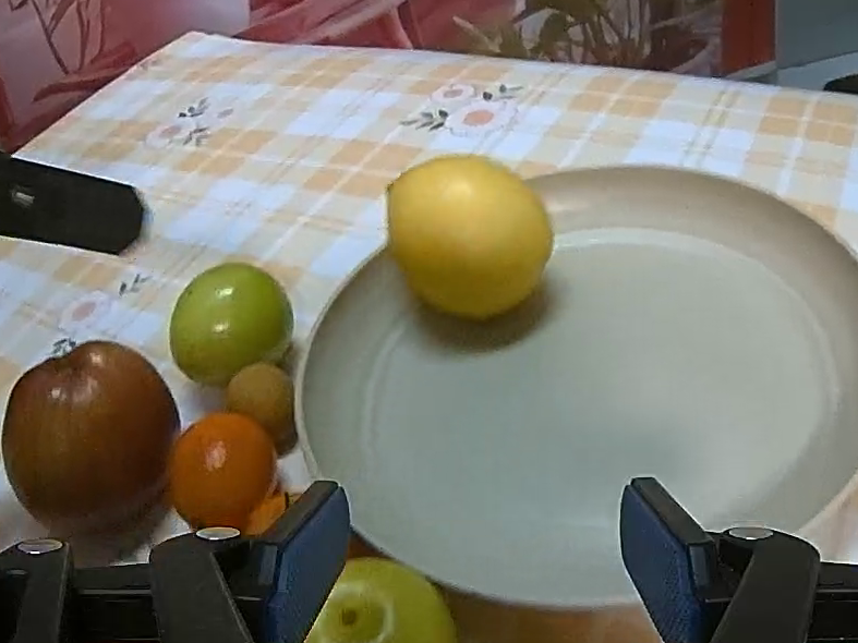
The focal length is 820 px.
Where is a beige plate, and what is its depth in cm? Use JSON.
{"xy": [704, 342], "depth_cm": 27.5}
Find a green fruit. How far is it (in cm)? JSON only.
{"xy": [232, 317], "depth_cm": 28.4}
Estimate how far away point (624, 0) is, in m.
0.877
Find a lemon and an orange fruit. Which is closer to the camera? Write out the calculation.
Lemon: at (468, 234), depth ~ 27.8 cm
Orange fruit: at (220, 460), depth ~ 24.1 cm
Compare the depths: 24.1 < 27.8
Closer to the camera: orange fruit
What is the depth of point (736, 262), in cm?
29.6
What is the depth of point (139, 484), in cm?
25.1
